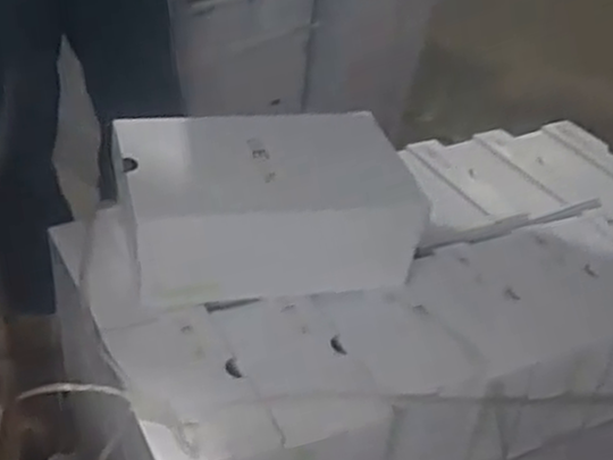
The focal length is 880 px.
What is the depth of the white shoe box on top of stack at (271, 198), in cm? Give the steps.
Opposite edges: (124, 219), (427, 200)
Physical span ~ 32.8 cm
Span in the image = sqrt((427 - 124)**2 + (219 - 200)**2) = 304 px
Depth = focal length * physical span / span in the image = 880 * 32.8 / 304 = 94.9 cm
